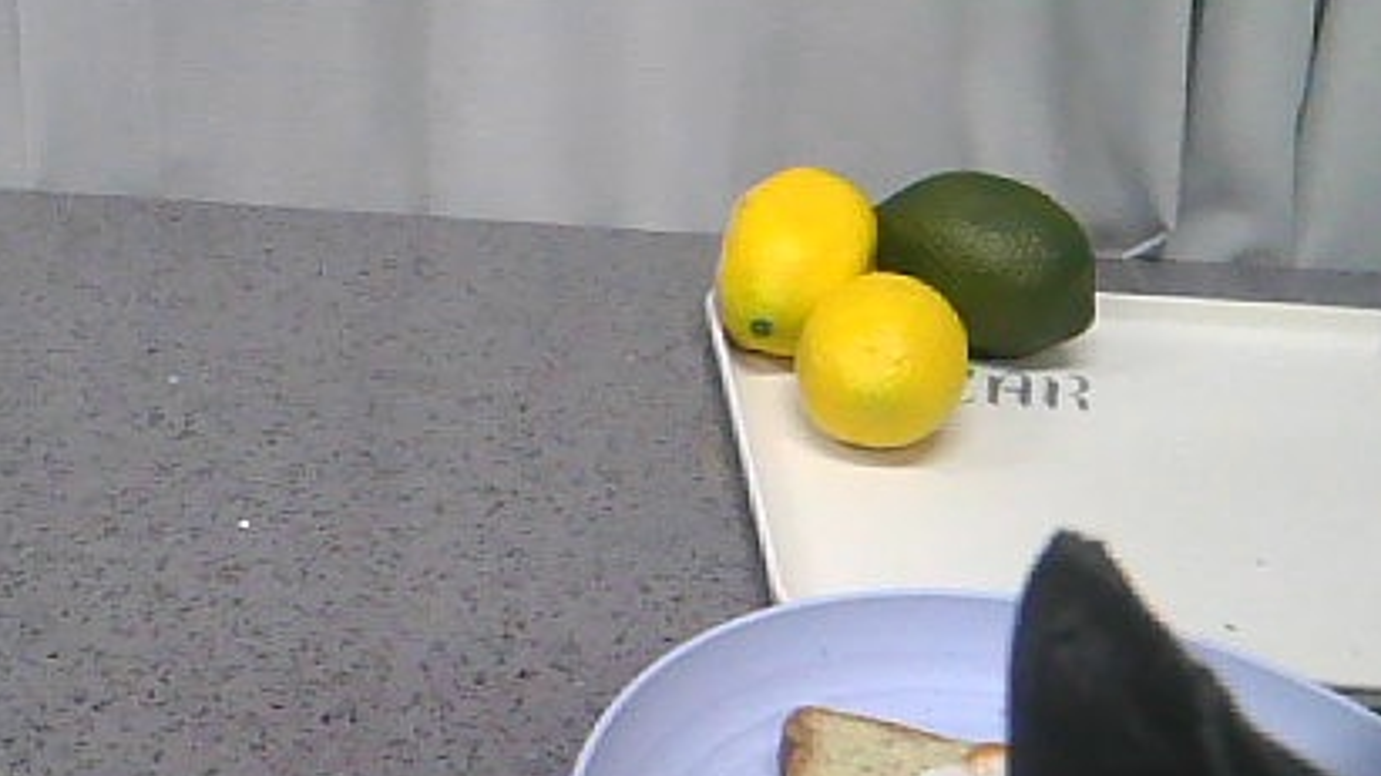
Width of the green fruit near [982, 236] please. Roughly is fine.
0.08 meters.
